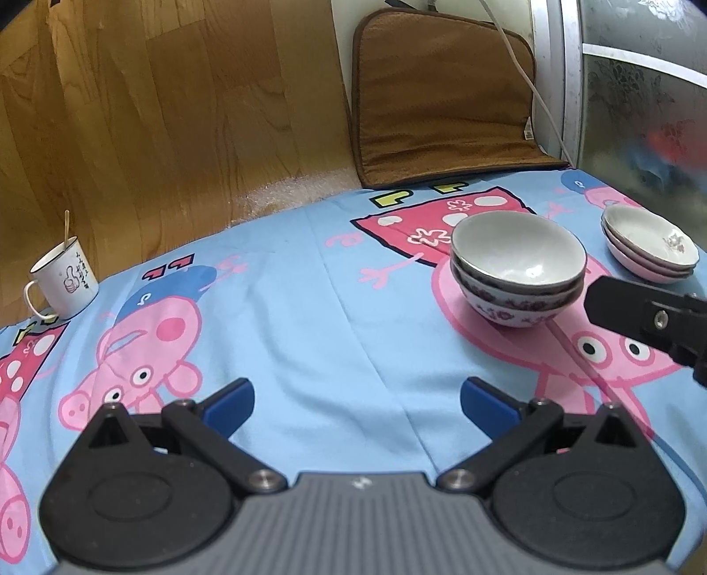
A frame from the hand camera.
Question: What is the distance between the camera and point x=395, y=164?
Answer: It's roughly 48.3 centimeters from the lens.

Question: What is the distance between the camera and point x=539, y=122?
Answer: It's roughly 53.5 centimeters from the lens.

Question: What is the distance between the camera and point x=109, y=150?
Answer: It's roughly 33.5 centimeters from the lens.

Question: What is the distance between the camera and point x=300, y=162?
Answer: It's roughly 46.6 centimeters from the lens.

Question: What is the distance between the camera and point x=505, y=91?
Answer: It's roughly 47.1 centimeters from the lens.

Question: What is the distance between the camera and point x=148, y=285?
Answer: It's roughly 33.2 centimeters from the lens.

